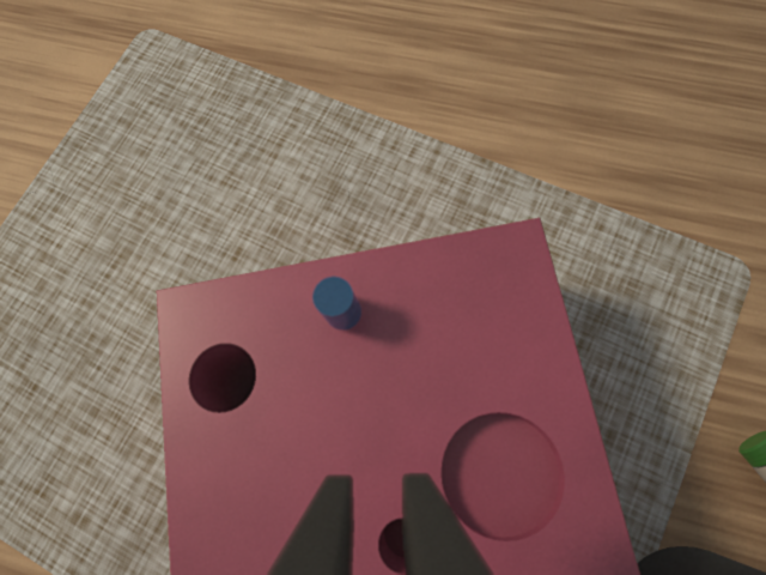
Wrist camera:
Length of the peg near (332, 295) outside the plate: 2.3 cm
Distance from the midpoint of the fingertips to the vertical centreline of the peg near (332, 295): 6.2 cm
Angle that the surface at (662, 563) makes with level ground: 90°
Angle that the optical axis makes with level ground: 73°
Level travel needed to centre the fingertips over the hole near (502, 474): 3.5 cm
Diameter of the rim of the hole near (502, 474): 4.1 cm
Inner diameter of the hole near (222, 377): 2.6 cm
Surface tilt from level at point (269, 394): 0°
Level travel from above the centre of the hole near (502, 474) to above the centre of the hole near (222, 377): 10.5 cm
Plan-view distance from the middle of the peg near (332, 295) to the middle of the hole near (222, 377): 5.1 cm
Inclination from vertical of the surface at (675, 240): 89°
